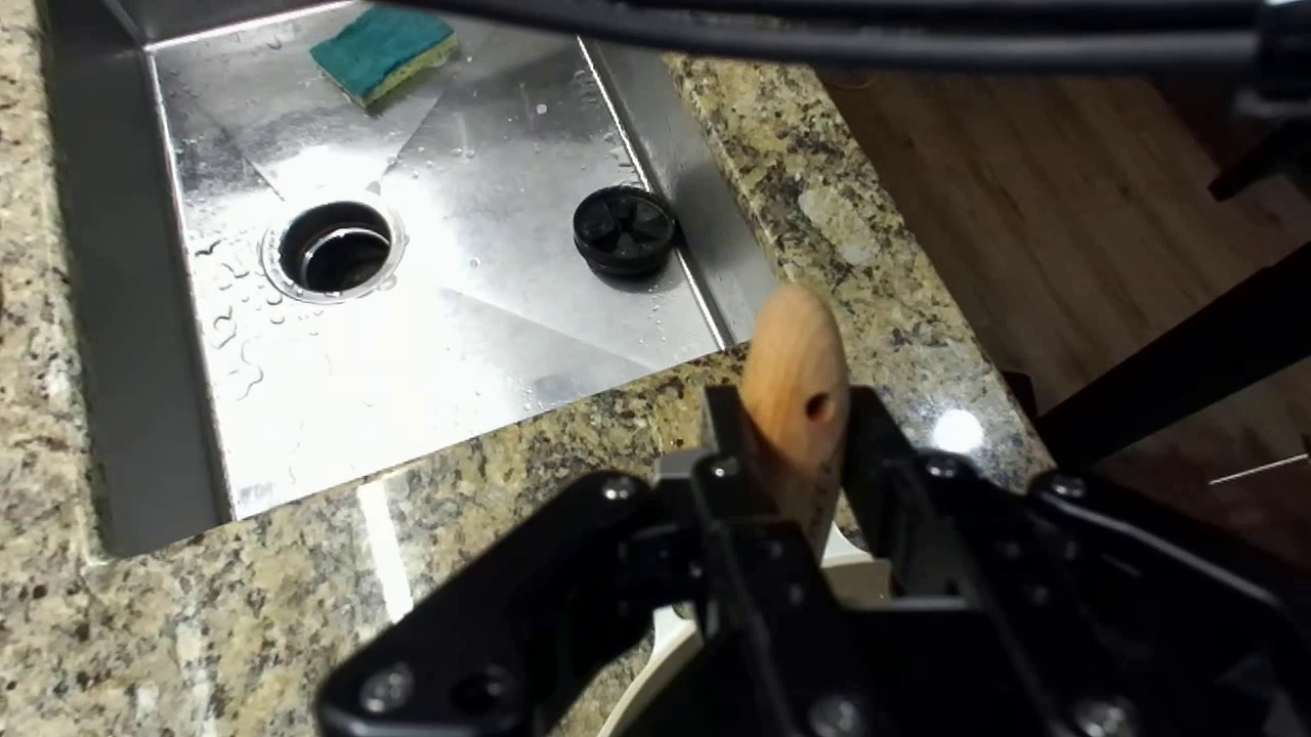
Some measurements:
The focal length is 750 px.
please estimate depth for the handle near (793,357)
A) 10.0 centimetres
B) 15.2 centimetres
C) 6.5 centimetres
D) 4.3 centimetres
B
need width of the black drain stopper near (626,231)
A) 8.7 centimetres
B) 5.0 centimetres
A
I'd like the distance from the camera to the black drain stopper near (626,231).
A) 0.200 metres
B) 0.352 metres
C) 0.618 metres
C
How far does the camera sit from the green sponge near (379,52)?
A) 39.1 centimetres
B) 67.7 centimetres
B
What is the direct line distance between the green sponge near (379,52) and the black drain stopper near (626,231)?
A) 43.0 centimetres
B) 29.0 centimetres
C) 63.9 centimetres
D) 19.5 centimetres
B
